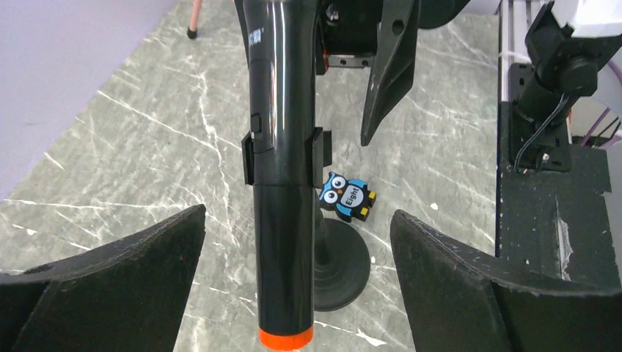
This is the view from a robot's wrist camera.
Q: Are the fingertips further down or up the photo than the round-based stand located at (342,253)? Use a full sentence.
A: In the photo, the fingertips appear further up.
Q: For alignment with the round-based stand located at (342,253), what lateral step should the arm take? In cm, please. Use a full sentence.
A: Taken left-right from the claw, the round-based stand located at (342,253) is located 4.3 cm right.
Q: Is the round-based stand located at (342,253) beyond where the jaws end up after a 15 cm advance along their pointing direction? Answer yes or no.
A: no
